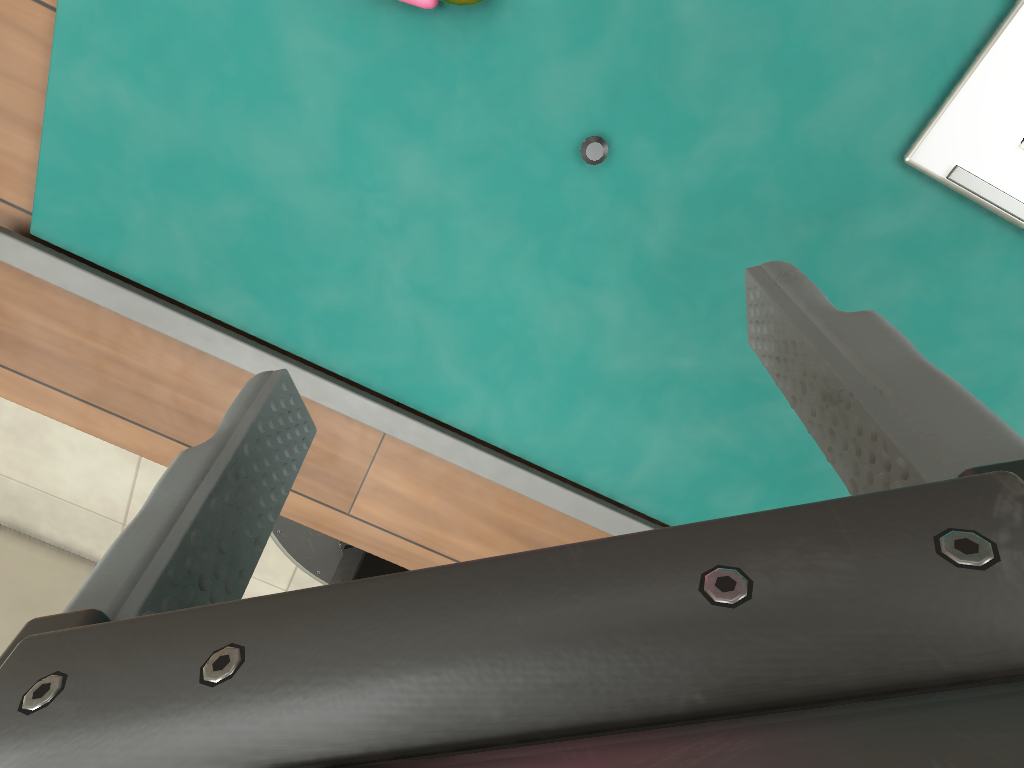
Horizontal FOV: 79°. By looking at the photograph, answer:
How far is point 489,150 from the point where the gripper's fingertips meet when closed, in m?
0.252

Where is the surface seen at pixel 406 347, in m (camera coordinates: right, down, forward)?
(-0.072, -0.025, 0.427)

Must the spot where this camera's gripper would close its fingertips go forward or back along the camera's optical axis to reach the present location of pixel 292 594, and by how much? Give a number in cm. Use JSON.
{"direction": "back", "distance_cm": 8.3}

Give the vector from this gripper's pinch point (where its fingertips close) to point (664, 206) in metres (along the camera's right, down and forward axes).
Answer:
(0.091, -0.099, 0.221)

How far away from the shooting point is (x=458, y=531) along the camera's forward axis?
50.3 cm

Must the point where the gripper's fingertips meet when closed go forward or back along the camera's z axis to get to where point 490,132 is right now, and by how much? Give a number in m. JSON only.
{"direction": "forward", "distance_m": 0.211}

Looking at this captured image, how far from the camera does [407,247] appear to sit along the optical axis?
397 mm

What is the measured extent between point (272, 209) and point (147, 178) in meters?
0.080

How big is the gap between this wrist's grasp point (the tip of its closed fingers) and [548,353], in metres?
0.269

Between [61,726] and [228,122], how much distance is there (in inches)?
15.19

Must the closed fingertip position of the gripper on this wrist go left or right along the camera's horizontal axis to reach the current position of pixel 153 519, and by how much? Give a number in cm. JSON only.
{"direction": "left", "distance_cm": 6.4}

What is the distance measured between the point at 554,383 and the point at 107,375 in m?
0.334

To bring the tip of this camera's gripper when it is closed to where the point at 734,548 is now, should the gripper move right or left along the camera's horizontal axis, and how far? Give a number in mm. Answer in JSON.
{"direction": "right", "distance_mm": 21}

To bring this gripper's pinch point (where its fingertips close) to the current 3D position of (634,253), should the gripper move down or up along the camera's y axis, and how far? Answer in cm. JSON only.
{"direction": "up", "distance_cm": 7.4}

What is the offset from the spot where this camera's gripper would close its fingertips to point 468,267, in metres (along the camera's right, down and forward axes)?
(-0.028, -0.067, 0.247)

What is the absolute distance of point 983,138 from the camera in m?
0.338

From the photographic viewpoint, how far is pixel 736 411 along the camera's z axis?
42.7 centimetres

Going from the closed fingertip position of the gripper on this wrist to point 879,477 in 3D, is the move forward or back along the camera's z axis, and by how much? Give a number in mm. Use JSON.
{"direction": "back", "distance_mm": 62}

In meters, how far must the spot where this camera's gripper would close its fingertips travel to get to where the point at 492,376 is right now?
0.279

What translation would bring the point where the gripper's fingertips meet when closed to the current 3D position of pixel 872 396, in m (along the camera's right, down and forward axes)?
(0.054, 0.009, -0.059)
